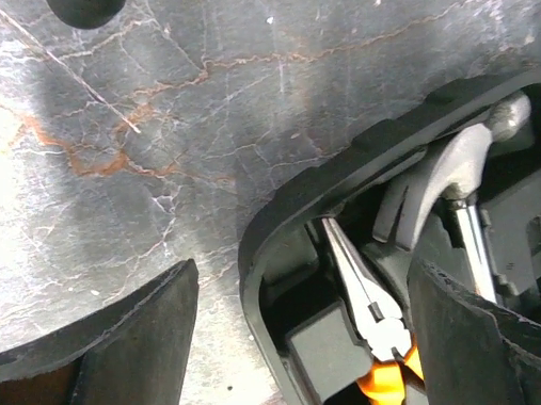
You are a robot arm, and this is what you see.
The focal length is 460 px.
Find the depth of the surface at (58, 152). Use inches. Round it.
6

Is the camera more than 3 inches away from the surface at (280, 43)? Reply YES or NO.
YES

Less than 10 inches between the lens and the surface at (52, 110)? Reply YES or NO.
YES

The surface at (49, 68) or the surface at (378, 248), which one's closer?
surface at (49, 68)

Report the point-to-point distance between the surface at (280, 43) and the surface at (52, 110). Use inches. Round it.
3

What's the camera's distance to the surface at (319, 16) in inches? Round it.
6

How far away does the surface at (261, 185) sit from the point where this was shot in inches? Round it.
7

